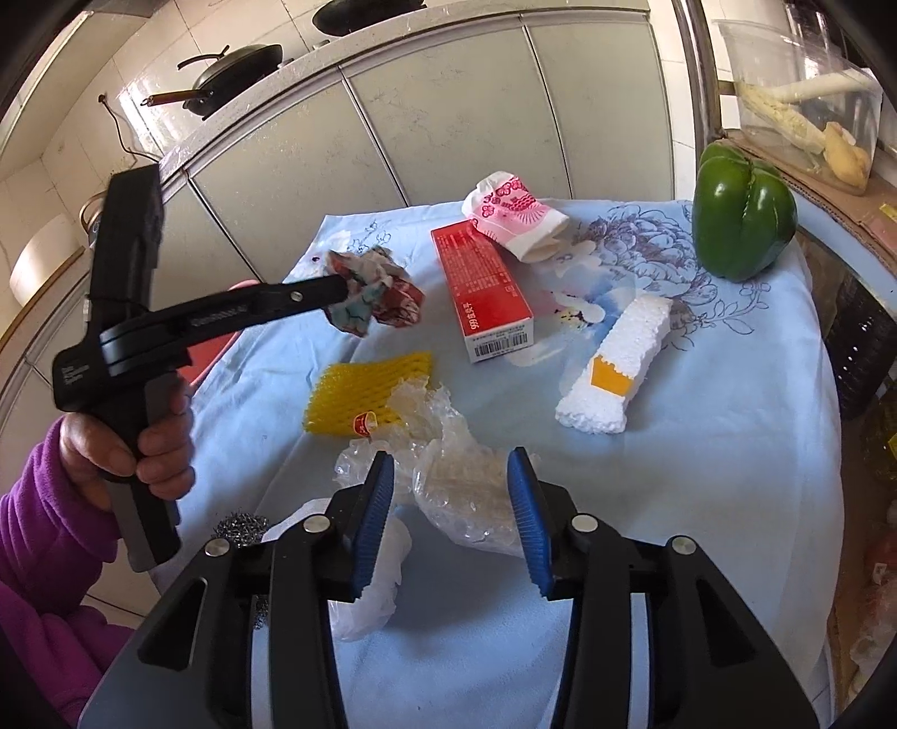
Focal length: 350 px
The breadth of the red box is about 4.0 centimetres.
The depth of the red box is 20.1 centimetres.
As the crow flies, the red box at pixel (x=490, y=304) to the blue floral cloth at pixel (x=727, y=454) is 15.5 centimetres.
Along the camera's viewing axis, the blue floral cloth is 12.0 centimetres out.
